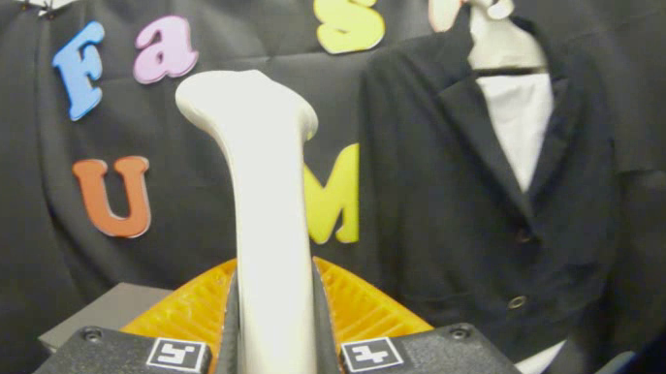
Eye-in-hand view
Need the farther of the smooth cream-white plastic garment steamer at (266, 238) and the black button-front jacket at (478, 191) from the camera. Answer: the black button-front jacket
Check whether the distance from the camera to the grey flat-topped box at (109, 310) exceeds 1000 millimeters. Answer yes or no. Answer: no
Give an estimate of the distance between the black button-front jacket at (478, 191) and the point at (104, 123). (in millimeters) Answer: 956 millimeters
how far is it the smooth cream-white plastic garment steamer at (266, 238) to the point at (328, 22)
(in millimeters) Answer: 831 millimeters
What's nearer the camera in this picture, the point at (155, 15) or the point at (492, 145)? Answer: the point at (492, 145)
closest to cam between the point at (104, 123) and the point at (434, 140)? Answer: the point at (434, 140)
